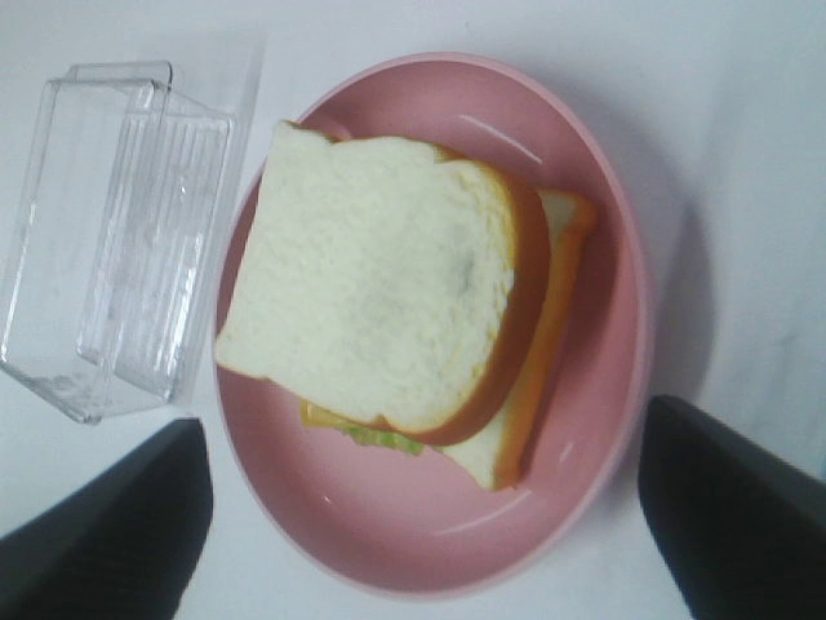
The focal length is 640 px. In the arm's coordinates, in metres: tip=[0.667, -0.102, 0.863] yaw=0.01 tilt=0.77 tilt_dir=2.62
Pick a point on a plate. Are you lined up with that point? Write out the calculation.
Plate: at (400, 523)
Going straight down, the gripper lands at: (626, 385)
Gap right in the image ≈ -0.091 m
Gap up in the image ≈ -0.065 m
Image right, in the arm's axes = (cos(yaw), sin(yaw)) = (cos(0.01), sin(0.01)) = (1.000, 0.010)
Image up, in the arm's axes = (-sin(yaw), cos(yaw)) = (-0.010, 1.000)
Move = gap right * image right + gap up * image up = -0.091 * (1.000, 0.010) + (-0.065) * (-0.010, 1.000) = (-0.090, -0.066) m
Goal = tip + move = (0.667, -0.102) + (-0.090, -0.066) = (0.577, -0.168) m
Distance to move = sqrt((-0.090)^2 + (-0.066)^2) = 0.112 m
Lined up (within 0.02 m)? 0.112 >= 0.02, so no
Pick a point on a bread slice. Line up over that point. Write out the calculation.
Bread slice: at (389, 296)
Going straight down, the gripper lands at: (626, 385)
Gap right in the image ≈ -0.067 m
Gap up in the image ≈ 0.028 m
Image right, in the arm's axes = (cos(yaw), sin(yaw)) = (cos(0.01), sin(0.01)) = (1.000, 0.010)
Image up, in the arm's axes = (-sin(yaw), cos(yaw)) = (-0.010, 1.000)
Move = gap right * image right + gap up * image up = -0.067 * (1.000, 0.010) + 0.028 * (-0.010, 1.000) = (-0.067, 0.027) m
Goal = tip + move = (0.667, -0.102) + (-0.067, 0.027) = (0.600, -0.075) m
Distance to move = sqrt((-0.067)^2 + 0.027^2) = 0.072 m
Already lined up (within 0.02 m)? 0.072 >= 0.02, so no
